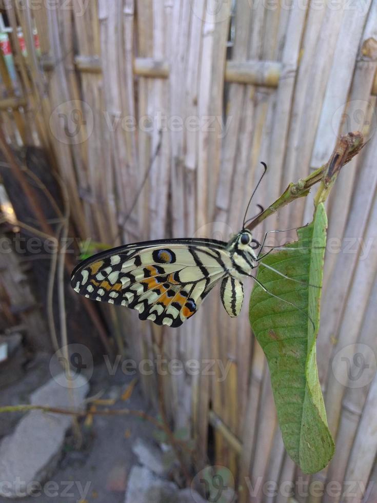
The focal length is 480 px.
Question: Next: overall length of the green leaf seen at (296,343).
Answer: 61mm

Question: Give me the range from the camera to the green leaf seen at (296,343).
Answer: 113mm

